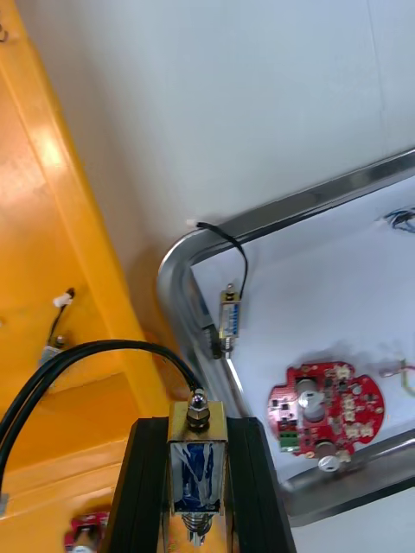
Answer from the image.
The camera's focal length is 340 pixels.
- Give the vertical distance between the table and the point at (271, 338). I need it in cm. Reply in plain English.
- The point at (271, 338) is 0.0 cm above the table.
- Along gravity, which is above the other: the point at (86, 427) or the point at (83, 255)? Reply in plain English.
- The one that's higher is the point at (83, 255).
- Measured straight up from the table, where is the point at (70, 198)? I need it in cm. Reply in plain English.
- The point at (70, 198) is 6.7 cm above the table.
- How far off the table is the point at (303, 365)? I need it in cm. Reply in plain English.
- Measured up from the table, the point at (303, 365) is at 0.0 cm.
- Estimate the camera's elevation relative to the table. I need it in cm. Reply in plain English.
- The camera is 23.0 cm above the table.
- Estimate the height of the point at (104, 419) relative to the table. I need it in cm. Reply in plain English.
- Relative to the table, the height of the point at (104, 419) is 4.4 cm.
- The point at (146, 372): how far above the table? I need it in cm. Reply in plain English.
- Relative to the table, the height of the point at (146, 372) is 6.6 cm.
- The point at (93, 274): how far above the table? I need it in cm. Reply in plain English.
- The point at (93, 274) is 6.7 cm above the table.
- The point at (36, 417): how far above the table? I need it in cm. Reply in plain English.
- Relative to the table, the height of the point at (36, 417) is 1.9 cm.
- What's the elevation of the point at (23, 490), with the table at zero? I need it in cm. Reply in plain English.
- Measured up from the table, the point at (23, 490) is at 6.5 cm.
